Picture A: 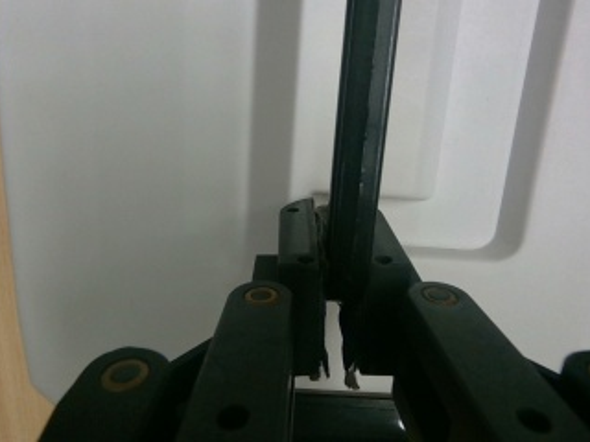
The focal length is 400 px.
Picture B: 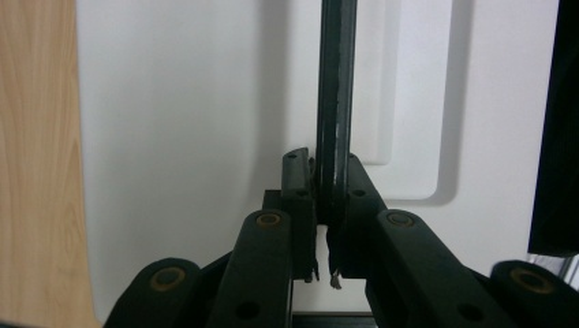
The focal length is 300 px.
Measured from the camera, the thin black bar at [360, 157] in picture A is 8 cm away.
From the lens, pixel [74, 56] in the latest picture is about 30 cm away.
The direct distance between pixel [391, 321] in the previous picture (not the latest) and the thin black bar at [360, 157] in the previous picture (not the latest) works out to 3 cm.
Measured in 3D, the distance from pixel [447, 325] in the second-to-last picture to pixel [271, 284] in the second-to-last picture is 3 cm.
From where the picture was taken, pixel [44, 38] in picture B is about 30 cm away.
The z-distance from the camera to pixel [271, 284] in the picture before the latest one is 8 cm.
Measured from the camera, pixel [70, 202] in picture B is 33 cm away.
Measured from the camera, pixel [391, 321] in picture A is 8 cm away.
